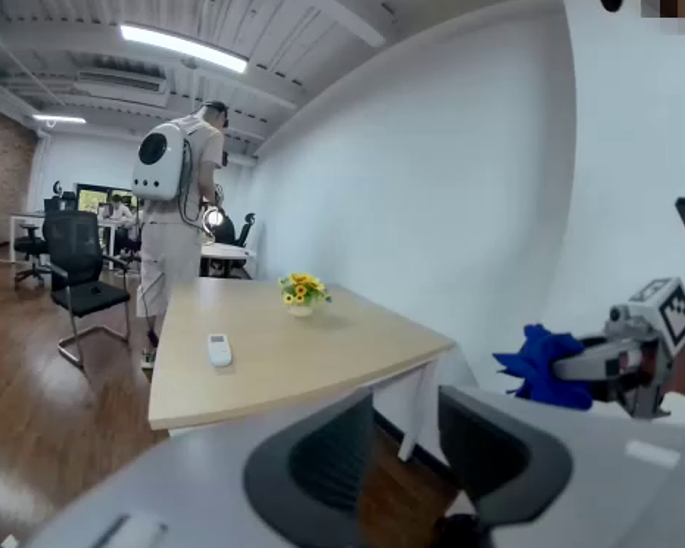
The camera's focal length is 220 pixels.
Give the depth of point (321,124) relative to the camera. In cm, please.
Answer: Maybe 210.1 cm.
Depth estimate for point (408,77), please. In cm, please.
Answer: I'd estimate 115.8 cm.
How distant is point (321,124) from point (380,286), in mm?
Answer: Estimated: 1888 mm.
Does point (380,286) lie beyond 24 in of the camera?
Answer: Yes.
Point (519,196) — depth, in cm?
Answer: Looks like 65.1 cm.
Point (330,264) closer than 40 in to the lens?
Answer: No.
